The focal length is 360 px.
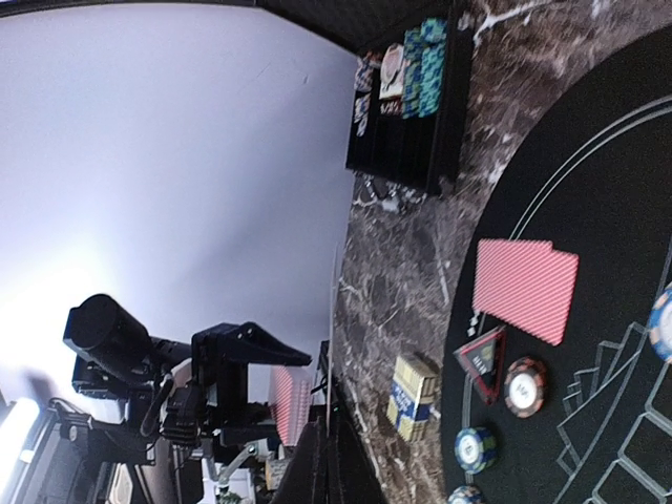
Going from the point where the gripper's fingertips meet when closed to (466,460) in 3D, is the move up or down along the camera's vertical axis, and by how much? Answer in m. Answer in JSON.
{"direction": "down", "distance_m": 0.130}

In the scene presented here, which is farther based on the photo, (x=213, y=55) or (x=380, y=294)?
(x=213, y=55)

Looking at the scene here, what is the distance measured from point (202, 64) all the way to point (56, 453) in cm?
497.0

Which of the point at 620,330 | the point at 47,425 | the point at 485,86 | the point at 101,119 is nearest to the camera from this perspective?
the point at 620,330

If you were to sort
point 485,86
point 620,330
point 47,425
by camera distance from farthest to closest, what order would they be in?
point 47,425
point 485,86
point 620,330

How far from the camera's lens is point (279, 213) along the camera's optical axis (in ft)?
2.355

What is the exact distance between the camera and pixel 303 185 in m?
0.710

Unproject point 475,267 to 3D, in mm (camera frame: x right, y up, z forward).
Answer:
(137, -13, 313)

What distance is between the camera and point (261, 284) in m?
0.759

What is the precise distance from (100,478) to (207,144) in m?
5.364

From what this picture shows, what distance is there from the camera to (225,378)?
30.6 centimetres

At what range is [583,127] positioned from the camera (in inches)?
7.57

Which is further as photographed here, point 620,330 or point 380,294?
point 380,294

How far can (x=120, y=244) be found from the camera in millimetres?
657

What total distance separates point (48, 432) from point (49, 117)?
2.487 feet

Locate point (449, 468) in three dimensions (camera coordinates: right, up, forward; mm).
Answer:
(128, -223, 311)

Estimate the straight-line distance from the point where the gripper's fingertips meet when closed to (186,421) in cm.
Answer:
16.8

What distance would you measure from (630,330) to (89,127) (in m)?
0.814

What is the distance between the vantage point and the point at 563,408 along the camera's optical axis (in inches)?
7.69

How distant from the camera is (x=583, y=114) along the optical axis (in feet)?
0.625

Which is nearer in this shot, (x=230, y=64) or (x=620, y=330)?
(x=620, y=330)

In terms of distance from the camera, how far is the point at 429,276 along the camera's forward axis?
15.70 inches

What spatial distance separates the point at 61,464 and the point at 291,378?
5056 millimetres

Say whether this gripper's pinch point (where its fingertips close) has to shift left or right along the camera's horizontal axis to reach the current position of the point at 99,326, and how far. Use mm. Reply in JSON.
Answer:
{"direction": "left", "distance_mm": 197}

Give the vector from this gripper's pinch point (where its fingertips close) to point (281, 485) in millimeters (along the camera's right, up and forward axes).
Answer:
(-9, 5, -32)

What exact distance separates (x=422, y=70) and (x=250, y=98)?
0.390 metres

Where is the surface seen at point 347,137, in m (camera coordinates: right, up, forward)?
(0.042, 0.232, 0.697)
